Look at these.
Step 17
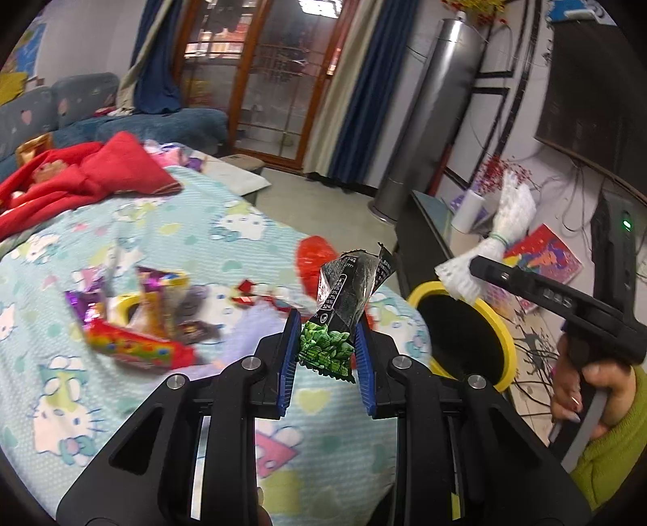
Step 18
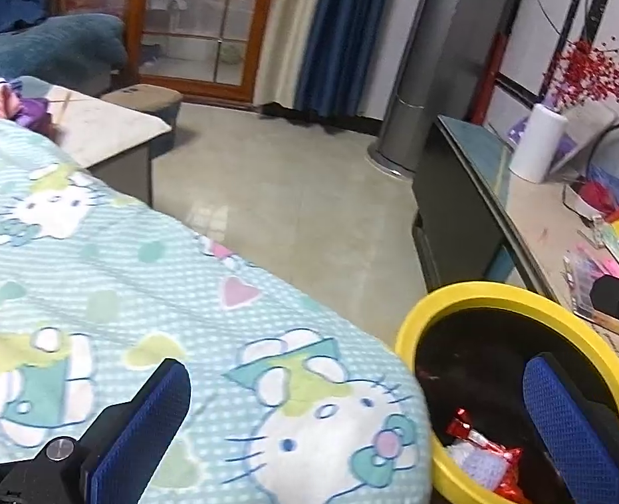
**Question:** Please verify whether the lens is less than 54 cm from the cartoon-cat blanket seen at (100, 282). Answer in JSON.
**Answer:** {"answer": true}

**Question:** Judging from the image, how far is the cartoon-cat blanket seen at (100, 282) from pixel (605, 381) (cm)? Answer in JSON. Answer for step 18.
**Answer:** {"answer_cm": 47.6}

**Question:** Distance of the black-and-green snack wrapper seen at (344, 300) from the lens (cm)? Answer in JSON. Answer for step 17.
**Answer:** {"answer_cm": 10.8}

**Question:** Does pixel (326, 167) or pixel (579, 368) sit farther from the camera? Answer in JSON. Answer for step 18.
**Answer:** {"answer": "pixel (326, 167)"}

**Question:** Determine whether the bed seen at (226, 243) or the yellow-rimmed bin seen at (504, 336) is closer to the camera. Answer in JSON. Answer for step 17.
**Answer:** {"answer": "bed"}

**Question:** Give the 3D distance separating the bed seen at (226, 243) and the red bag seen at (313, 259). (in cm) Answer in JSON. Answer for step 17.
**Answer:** {"answer_cm": 14.4}

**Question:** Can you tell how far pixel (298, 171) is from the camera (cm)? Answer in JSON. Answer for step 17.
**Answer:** {"answer_cm": 224.6}

